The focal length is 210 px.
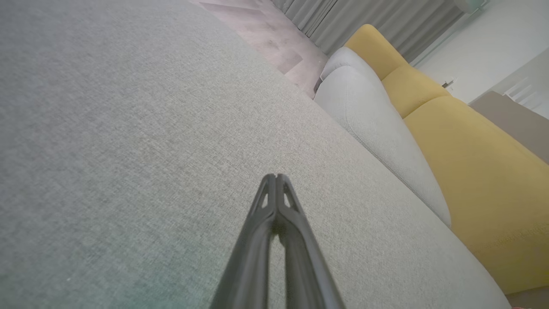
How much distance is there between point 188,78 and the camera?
0.20 meters

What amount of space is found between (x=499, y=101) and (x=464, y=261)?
1.59 meters

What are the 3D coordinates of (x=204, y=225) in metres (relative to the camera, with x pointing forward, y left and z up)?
(0.130, 0.044, -0.038)

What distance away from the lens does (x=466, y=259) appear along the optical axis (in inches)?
15.12

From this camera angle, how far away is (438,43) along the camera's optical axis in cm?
264.6

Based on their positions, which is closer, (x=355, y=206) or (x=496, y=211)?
(x=355, y=206)

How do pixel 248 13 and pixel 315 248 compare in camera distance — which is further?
pixel 248 13

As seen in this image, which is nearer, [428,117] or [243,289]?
[243,289]

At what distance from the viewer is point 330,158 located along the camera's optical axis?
26.9cm

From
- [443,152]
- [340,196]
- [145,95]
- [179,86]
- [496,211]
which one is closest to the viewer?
[145,95]

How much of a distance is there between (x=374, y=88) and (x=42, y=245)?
1370mm

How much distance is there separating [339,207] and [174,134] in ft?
0.55

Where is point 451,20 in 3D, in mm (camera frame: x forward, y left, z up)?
(2645, -2356, 1913)

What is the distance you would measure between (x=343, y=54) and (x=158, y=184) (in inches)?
83.35

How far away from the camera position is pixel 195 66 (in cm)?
21.7

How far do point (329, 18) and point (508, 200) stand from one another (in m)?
3.25

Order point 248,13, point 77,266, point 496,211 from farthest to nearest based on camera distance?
1. point 248,13
2. point 496,211
3. point 77,266

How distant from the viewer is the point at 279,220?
76 mm

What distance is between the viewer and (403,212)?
1.009 feet

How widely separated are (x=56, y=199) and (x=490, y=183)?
1099 millimetres

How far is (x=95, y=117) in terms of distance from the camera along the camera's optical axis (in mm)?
128

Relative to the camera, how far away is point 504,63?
4.845 feet

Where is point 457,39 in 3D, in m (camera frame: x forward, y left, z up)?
(2.305, -2.119, 1.441)
